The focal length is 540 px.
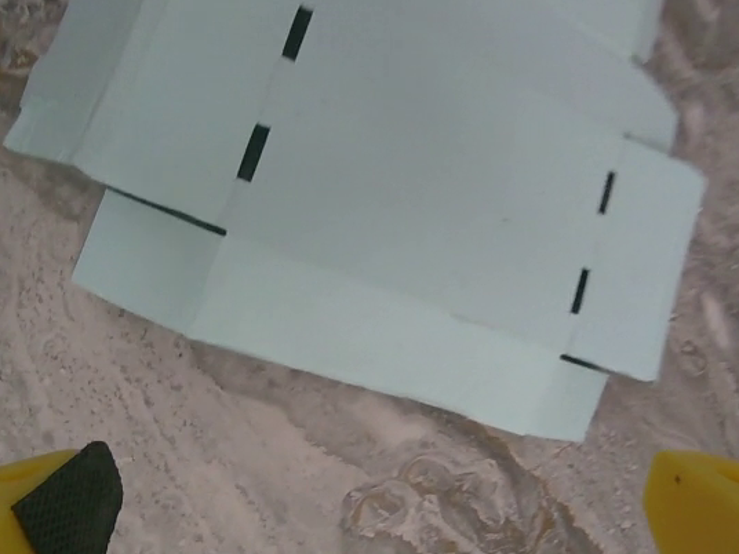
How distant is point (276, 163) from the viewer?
184mm

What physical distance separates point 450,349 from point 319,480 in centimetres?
7.3

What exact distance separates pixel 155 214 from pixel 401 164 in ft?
0.29

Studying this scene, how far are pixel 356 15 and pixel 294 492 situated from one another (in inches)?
7.10

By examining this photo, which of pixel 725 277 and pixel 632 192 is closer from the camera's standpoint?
pixel 632 192

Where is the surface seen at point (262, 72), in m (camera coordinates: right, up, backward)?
(-0.036, 0.069, -0.182)

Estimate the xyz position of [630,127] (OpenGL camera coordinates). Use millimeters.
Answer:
(118, 68, -243)

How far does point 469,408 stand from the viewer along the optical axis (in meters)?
0.22

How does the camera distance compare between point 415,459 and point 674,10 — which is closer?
point 415,459

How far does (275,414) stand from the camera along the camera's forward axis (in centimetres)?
20.7

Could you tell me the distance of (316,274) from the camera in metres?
0.19

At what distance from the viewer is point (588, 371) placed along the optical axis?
0.795ft

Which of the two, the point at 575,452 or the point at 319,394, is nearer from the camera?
the point at 319,394

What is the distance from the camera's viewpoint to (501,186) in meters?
0.22

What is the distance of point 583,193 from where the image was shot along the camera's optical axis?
0.756 ft

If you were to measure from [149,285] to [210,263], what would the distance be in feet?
0.07

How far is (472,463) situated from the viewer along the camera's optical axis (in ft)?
0.77

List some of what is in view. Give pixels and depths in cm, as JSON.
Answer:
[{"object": "paper box", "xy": [389, 179], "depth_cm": 20.0}]
